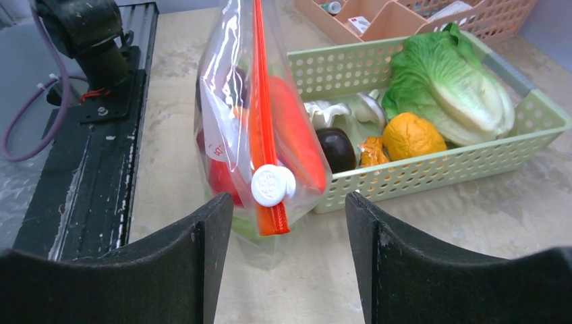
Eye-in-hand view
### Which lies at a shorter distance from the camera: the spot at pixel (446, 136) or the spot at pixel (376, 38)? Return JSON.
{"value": "spot at pixel (446, 136)"}

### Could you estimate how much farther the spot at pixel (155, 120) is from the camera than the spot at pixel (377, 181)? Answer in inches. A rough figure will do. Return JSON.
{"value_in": 6}

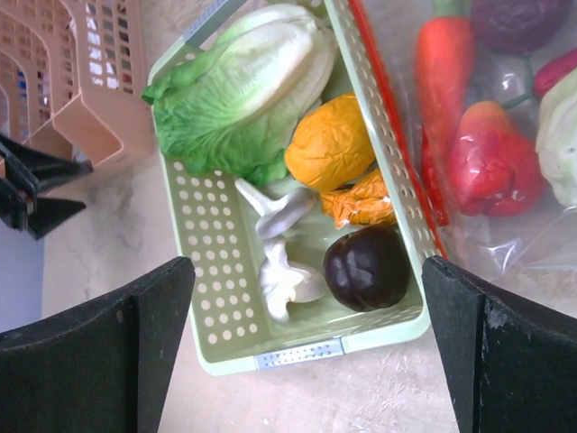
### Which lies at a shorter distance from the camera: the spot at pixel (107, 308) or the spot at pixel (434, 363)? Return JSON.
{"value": "spot at pixel (107, 308)"}

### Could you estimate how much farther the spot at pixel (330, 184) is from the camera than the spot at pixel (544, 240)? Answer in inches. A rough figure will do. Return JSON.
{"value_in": 5}

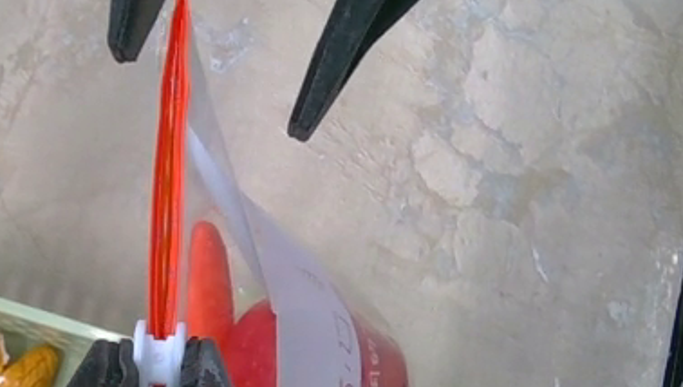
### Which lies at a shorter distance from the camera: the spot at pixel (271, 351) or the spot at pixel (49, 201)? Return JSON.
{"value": "spot at pixel (271, 351)"}

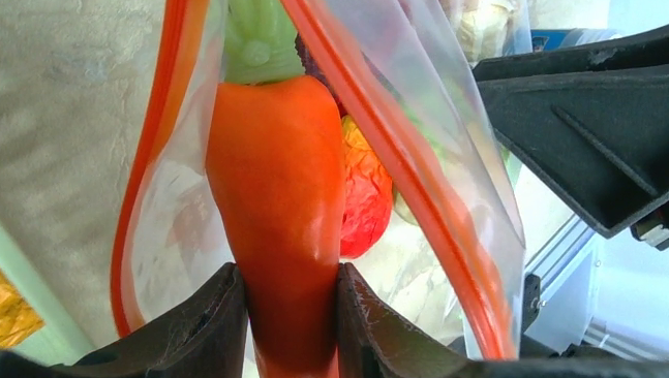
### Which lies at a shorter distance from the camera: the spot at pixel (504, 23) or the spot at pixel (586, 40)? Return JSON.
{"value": "spot at pixel (504, 23)"}

